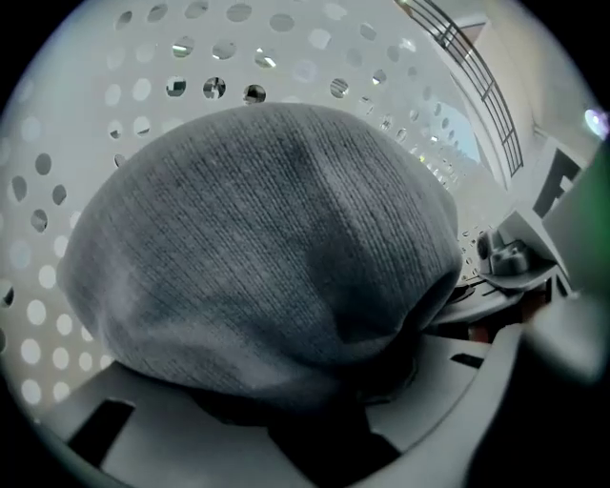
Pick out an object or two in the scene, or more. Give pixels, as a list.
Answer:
- ribbed grey knit [267, 248]

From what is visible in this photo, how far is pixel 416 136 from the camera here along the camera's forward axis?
5.630 feet

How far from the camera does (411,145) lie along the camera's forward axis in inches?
72.75
